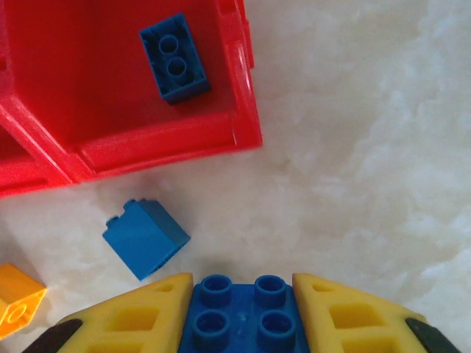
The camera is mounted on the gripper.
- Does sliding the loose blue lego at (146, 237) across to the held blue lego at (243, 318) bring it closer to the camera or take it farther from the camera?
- closer
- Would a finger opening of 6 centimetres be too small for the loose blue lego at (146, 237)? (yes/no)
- no
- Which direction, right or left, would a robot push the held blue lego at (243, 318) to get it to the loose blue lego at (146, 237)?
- left
